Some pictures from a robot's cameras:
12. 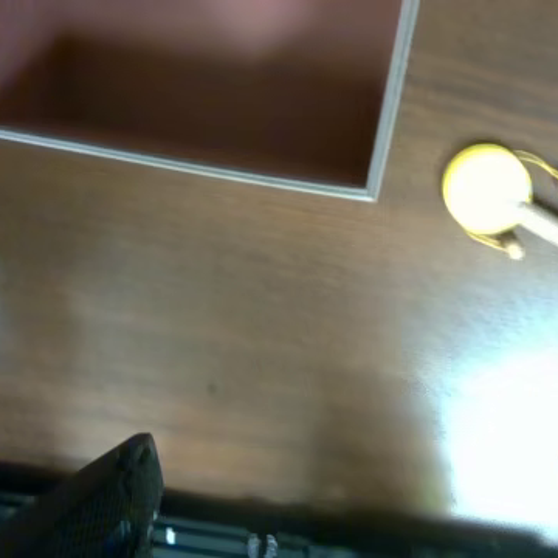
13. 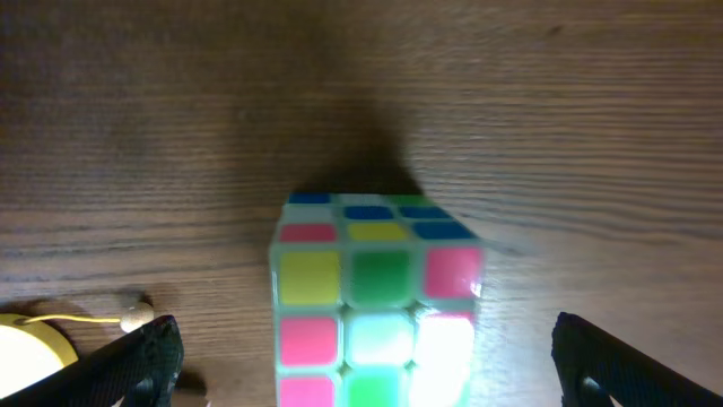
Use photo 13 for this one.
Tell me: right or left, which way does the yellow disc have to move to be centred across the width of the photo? right
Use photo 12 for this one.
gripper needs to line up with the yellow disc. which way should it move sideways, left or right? right
